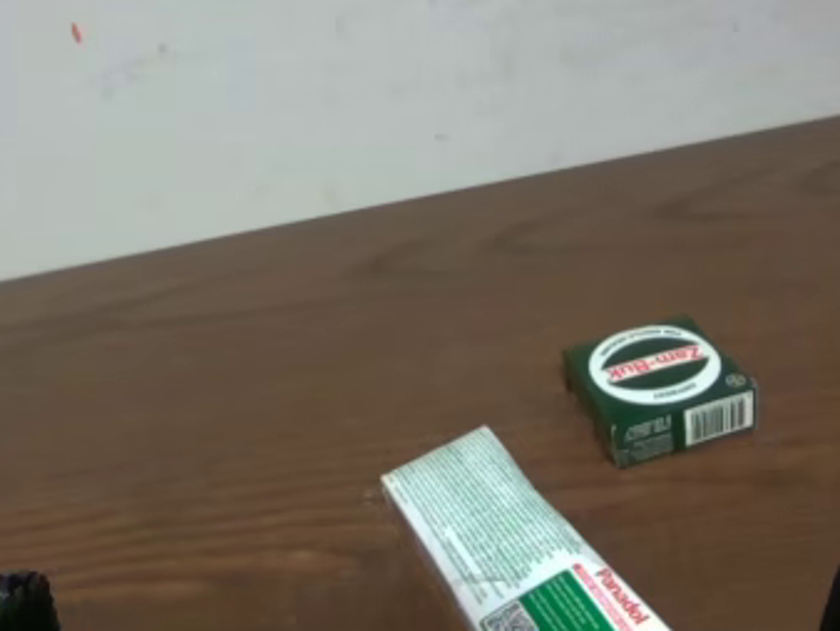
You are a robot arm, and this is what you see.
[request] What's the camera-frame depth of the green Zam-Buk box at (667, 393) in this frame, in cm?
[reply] 33.5 cm
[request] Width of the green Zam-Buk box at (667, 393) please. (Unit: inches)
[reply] 2.6 in
